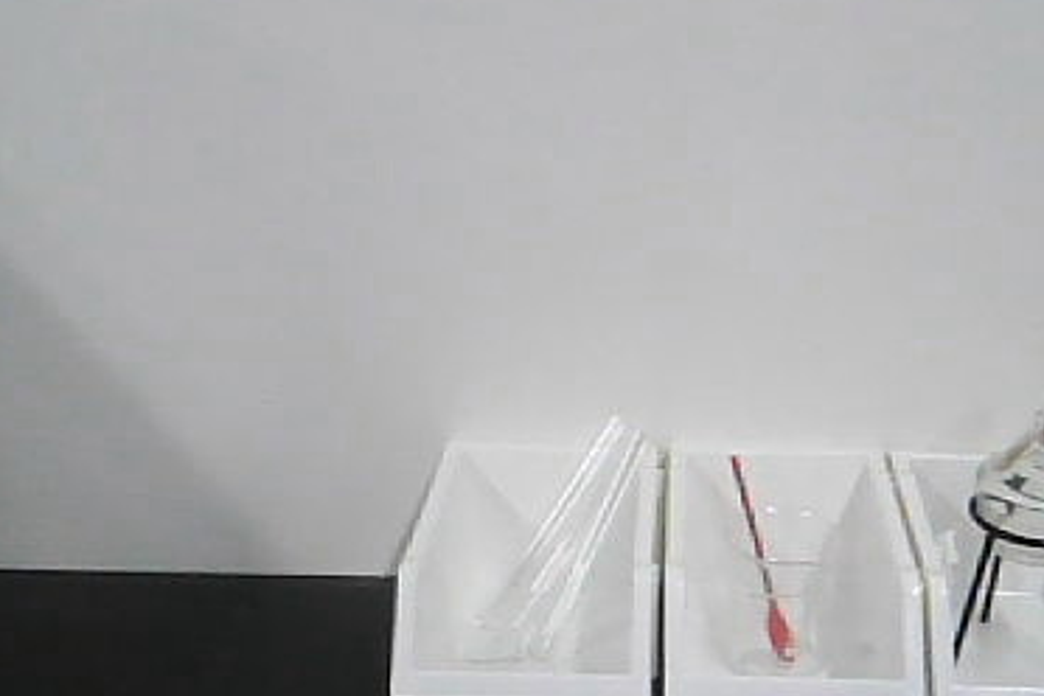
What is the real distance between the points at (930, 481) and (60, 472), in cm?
63.9
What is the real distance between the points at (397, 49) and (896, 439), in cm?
43.3
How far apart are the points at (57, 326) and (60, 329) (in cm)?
0.3
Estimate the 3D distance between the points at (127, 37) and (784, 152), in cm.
43.4
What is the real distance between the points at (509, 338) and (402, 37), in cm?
21.1
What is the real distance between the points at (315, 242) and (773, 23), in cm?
33.7
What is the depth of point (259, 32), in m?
0.892
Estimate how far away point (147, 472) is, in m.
1.020
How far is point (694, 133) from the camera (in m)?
0.904
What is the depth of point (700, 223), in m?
0.929
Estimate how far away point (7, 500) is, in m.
1.039
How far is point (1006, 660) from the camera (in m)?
0.944
